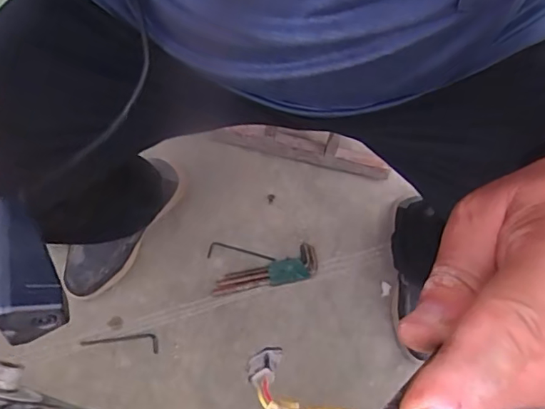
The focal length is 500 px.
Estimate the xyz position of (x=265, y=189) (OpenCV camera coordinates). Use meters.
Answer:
(-0.012, -0.026, 0.869)

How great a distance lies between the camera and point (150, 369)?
827 mm

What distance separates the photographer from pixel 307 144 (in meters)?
0.84

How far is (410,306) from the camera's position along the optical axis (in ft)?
2.52

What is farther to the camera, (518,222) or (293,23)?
(293,23)

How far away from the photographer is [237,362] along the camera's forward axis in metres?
0.82

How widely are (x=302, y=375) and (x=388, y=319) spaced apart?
0.553 feet

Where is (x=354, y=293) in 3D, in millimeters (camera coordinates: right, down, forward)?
(137, 149, 837)

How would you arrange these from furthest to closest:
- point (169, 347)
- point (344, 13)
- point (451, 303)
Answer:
point (169, 347) → point (344, 13) → point (451, 303)

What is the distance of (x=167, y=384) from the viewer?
2.698ft

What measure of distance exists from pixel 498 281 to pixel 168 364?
758 mm

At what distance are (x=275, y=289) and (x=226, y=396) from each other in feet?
0.62

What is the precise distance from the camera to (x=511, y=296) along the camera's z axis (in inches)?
5.74

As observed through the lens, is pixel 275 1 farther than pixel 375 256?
No

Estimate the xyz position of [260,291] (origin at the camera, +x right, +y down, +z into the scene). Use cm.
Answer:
(-2.0, 14.5, 83.6)

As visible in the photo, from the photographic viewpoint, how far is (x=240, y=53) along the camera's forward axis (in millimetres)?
347

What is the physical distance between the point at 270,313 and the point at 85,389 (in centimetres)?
32.1

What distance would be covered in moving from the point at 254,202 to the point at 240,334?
8.80 inches

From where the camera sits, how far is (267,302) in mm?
840

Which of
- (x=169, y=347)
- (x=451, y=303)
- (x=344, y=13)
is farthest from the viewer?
(x=169, y=347)

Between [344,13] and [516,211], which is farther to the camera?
[344,13]

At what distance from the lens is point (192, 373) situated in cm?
82.6

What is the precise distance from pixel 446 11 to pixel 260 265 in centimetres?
60.2
